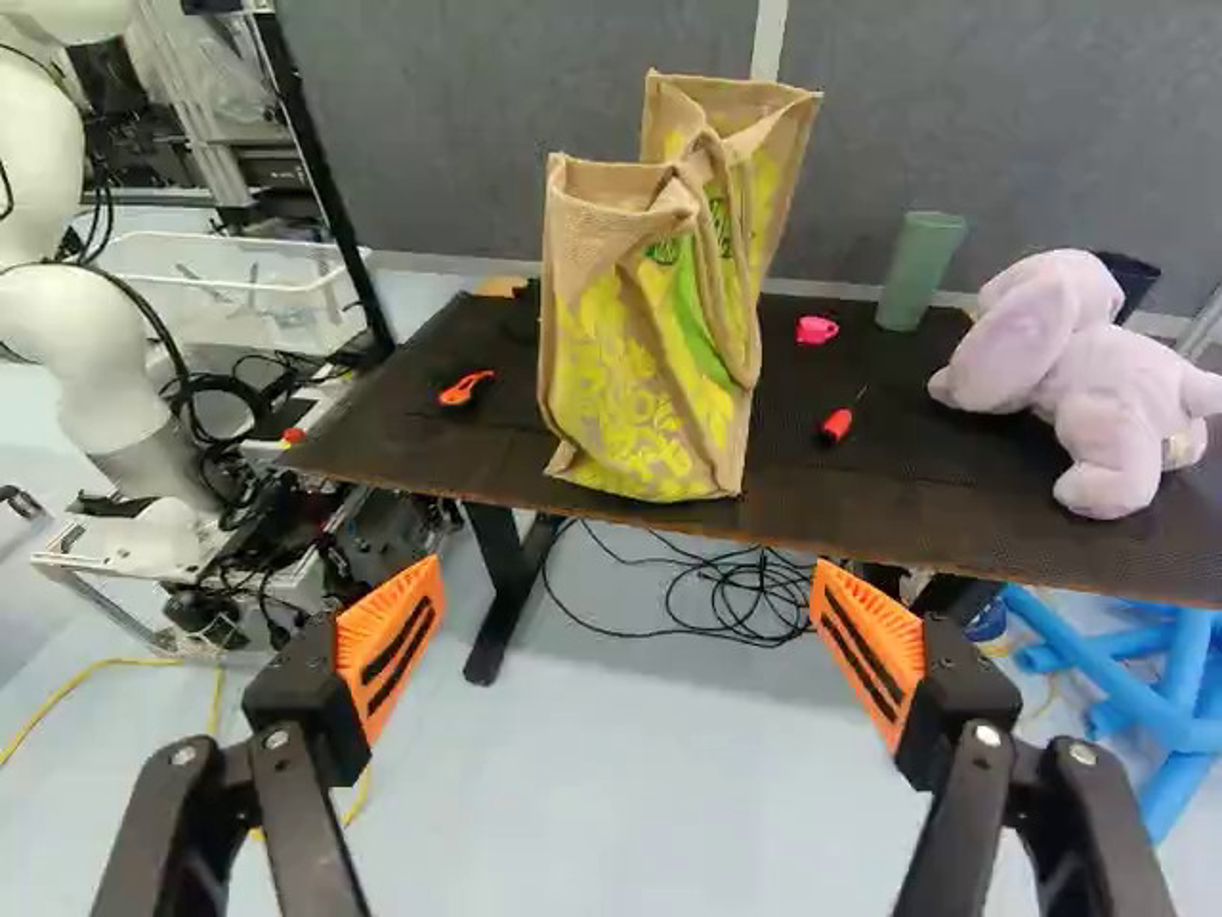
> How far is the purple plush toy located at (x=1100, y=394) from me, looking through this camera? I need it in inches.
18.0 inches
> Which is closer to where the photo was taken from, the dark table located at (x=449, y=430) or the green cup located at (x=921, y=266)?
the dark table
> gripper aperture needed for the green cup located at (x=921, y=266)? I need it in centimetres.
7.6 centimetres
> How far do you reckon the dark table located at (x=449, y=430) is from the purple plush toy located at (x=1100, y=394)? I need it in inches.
28.5 inches
